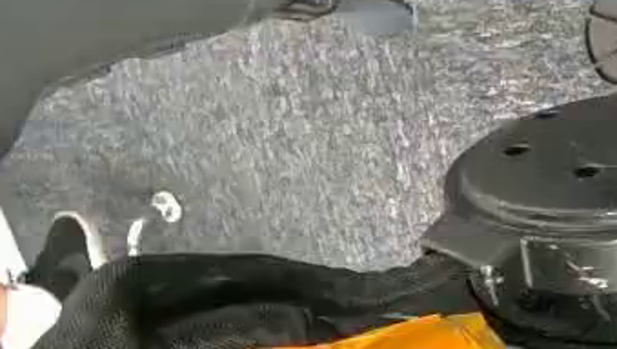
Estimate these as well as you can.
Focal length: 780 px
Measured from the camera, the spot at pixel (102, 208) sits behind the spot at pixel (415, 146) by 0.32m.
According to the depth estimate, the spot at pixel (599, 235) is 0.19m from the camera.
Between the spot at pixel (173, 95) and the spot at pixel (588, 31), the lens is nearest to the spot at pixel (588, 31).
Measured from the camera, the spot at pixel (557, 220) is 0.20m away.
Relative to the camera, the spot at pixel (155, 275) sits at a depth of 0.20m.
